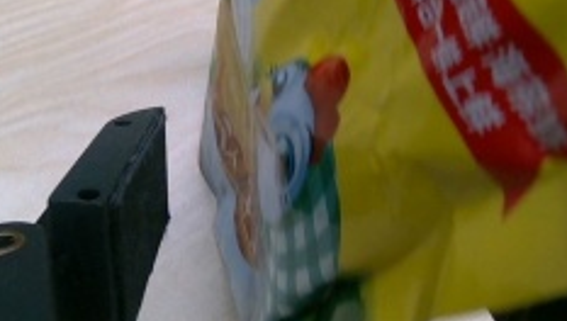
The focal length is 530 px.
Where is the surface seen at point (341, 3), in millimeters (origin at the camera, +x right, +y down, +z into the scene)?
(7, -19, 65)

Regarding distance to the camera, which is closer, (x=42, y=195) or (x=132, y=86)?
(x=42, y=195)

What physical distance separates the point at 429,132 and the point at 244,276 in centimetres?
8.5

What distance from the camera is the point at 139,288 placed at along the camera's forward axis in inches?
3.53

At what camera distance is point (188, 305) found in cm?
15.6

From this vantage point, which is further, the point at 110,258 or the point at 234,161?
the point at 234,161

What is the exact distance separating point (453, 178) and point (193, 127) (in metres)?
0.14

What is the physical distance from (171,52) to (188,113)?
31 mm

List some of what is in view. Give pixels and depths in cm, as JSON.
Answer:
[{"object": "pouch", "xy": [483, 79], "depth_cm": 5.4}]

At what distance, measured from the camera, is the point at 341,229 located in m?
0.08

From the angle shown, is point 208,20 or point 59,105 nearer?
point 59,105

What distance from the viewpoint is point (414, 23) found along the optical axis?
54mm

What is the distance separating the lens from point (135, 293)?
0.09 m

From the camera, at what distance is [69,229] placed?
0.08 metres

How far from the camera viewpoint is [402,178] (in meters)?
0.06

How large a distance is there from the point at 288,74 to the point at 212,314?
3.95 inches

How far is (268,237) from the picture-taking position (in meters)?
0.09

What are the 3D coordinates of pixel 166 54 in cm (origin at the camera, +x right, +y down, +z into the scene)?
(-4.6, -4.2, 20.7)
